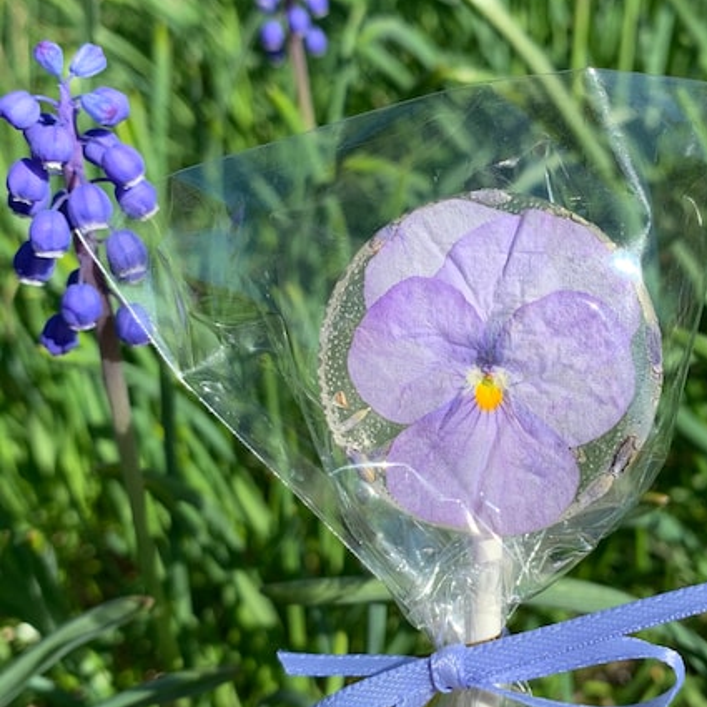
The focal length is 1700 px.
Judging from the image, the pansy petal at (x=533, y=268) is about 0.027 m long.
The camera is separated from the translucent plastic film by 0.233 m.
The real-world width of the purple pansy flower at (x=493, y=361) is close to 0.044 m.
Taking depth into account, the purple pansy flower at (x=493, y=361) and the green stem at (x=130, y=458) are 0.097 m apart.
In this image, the depth of the blue ribbon is roughly 0.230 m.
